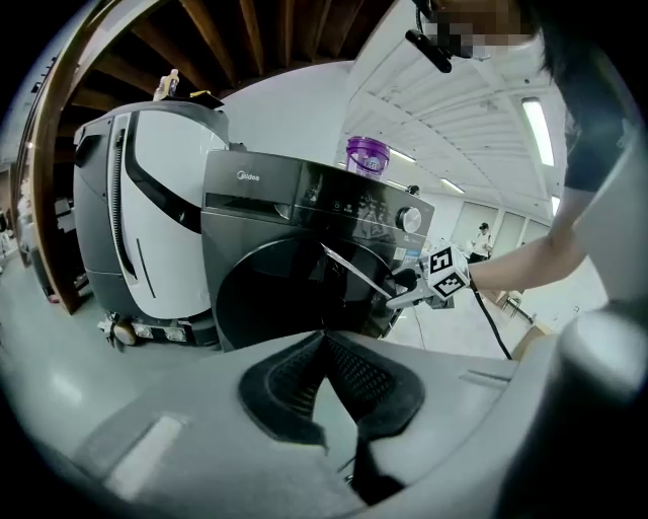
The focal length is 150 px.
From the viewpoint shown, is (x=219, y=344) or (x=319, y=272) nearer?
(x=319, y=272)

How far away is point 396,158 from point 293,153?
3.670m

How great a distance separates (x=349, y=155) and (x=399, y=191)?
28.3cm

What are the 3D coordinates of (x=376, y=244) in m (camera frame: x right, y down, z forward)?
(0.129, -0.033, 0.363)

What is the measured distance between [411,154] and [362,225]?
4591 millimetres

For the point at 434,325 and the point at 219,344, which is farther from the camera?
the point at 434,325

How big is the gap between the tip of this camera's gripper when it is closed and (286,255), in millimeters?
218

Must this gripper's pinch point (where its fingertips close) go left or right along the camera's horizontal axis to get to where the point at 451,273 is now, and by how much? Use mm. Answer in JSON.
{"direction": "right", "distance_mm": 224}

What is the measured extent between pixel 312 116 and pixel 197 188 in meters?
1.750

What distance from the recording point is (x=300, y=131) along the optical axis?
141.5 cm

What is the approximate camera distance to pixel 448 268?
238mm

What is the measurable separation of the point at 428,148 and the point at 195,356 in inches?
188.02

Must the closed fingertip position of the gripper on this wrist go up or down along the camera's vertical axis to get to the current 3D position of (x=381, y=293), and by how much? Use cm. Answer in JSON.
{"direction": "down", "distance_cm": 3.8}

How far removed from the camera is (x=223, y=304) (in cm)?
32.4

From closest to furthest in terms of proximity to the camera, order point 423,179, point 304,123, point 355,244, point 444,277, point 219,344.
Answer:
point 444,277 → point 355,244 → point 219,344 → point 304,123 → point 423,179

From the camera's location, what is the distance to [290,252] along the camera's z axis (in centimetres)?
30.2

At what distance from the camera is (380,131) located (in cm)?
275.2

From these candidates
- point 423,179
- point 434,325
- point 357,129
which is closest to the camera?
point 434,325

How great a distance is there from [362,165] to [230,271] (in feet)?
1.677

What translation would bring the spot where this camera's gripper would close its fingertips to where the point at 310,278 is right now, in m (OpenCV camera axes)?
(-0.036, -0.010, 0.217)

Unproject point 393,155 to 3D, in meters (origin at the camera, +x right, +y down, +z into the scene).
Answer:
(1.961, -2.883, 3.604)

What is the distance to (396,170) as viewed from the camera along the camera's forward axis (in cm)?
433.0

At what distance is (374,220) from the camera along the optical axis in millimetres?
338

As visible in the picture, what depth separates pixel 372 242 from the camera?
35.8 cm

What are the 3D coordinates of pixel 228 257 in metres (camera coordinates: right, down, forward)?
(-0.215, 0.000, 0.314)

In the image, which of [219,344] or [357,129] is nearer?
[219,344]

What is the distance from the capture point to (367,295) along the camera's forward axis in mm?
370
